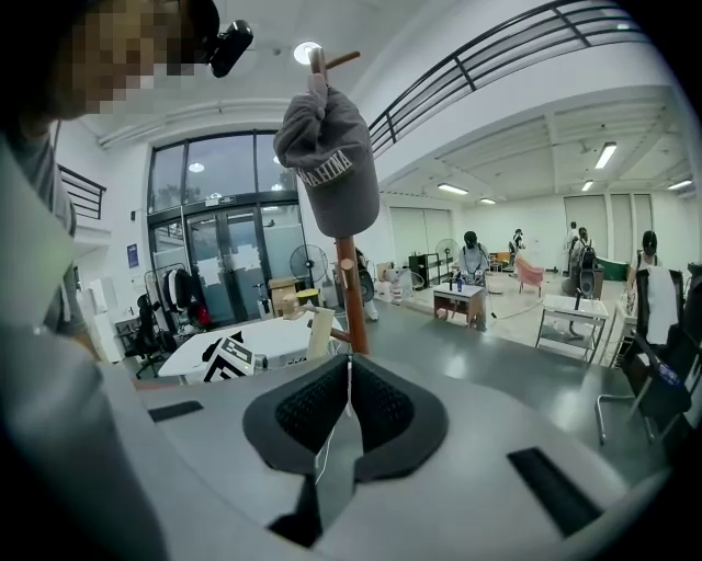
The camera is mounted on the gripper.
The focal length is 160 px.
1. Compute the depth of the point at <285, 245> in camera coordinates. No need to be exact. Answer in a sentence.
The camera is 3.4 m from the point at <285, 245>.
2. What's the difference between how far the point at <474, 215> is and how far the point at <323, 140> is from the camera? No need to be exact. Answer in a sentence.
My estimate is 4.5 m.
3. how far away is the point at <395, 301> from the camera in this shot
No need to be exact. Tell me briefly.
3.5 m from the camera.
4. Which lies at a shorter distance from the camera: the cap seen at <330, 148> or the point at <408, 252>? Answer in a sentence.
It looks like the cap seen at <330, 148> is nearer.
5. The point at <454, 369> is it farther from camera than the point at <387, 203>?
Nope.
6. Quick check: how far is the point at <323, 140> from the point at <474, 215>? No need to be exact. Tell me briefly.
roughly 6.4 m
